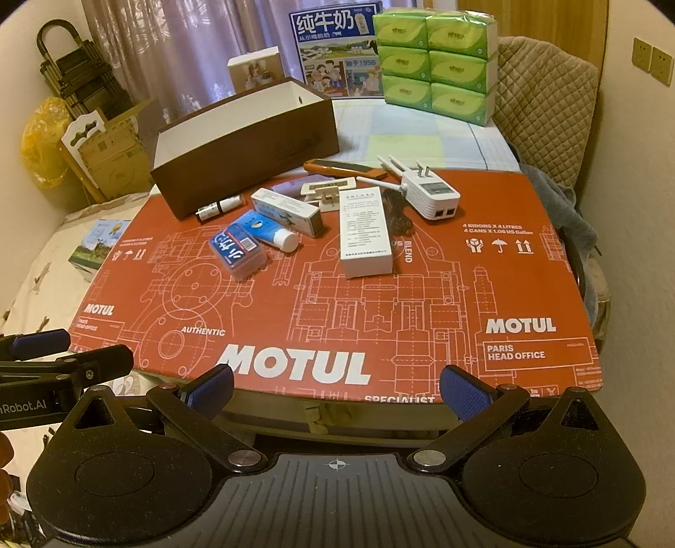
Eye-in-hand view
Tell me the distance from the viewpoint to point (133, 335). 0.385 m
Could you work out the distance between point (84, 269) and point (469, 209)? 1.108 m
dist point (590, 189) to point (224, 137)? 1.100 m
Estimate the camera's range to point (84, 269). 0.803 m
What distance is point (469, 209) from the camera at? 0.434 m
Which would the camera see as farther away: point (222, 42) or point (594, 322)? Point (222, 42)
